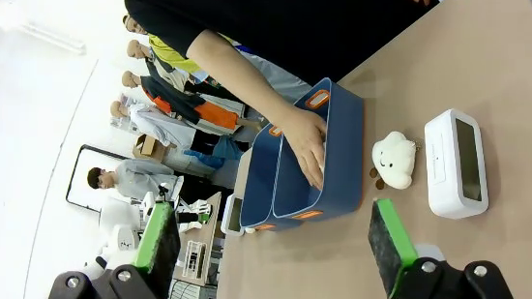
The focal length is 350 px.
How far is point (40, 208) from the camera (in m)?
3.739
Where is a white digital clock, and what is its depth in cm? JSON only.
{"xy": [453, 144], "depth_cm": 41.2}
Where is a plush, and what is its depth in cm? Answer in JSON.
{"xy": [393, 154], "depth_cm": 55.3}
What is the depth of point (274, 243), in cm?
89.2
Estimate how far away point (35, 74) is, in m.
4.409
